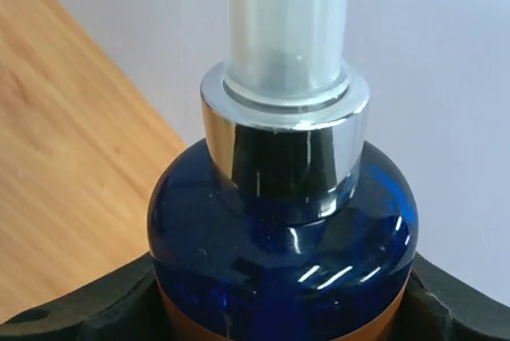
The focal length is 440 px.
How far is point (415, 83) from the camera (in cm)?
48.9
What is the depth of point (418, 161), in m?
0.545
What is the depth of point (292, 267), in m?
0.074
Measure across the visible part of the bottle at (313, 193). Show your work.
Physical size ≈ 5.2 cm
Edges: (154, 191), (412, 195)
Size in the image = √((412 − 154)² + (195 − 191)²) = 258 px
